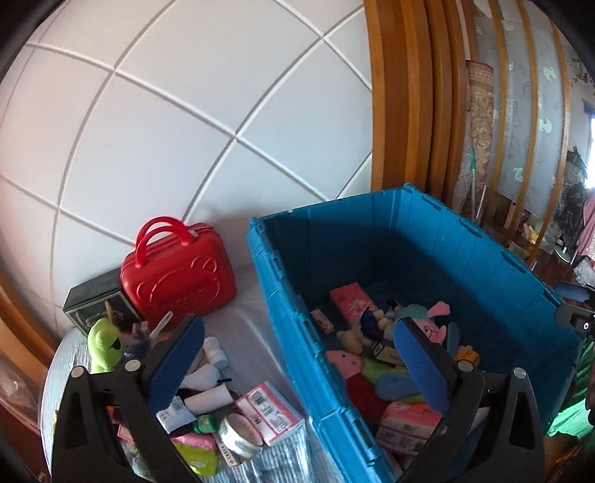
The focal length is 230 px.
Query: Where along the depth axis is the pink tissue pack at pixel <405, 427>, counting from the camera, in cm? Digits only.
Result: 24.9
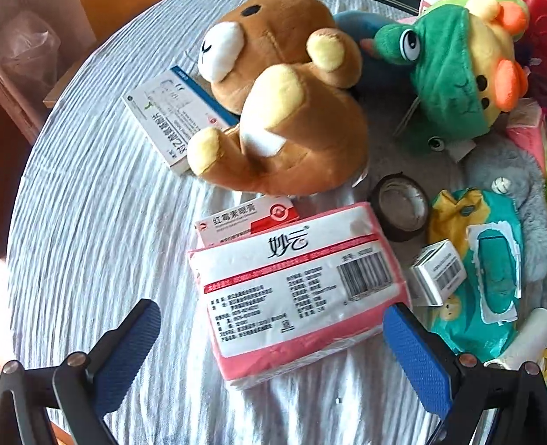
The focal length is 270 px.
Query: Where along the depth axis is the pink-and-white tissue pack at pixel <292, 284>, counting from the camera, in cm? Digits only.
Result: 13.4
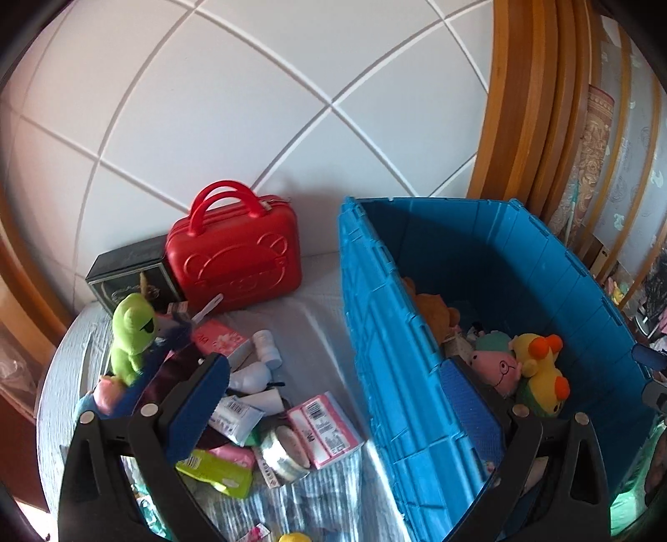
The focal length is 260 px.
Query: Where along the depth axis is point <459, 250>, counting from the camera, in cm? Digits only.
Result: 52.0
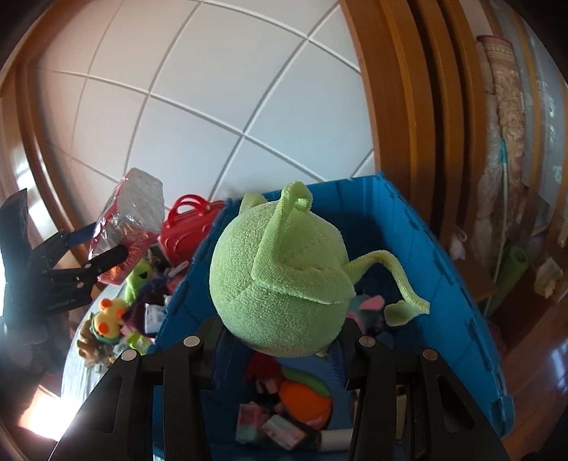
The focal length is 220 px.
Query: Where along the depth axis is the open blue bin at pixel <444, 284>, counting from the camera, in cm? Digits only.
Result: 22.8
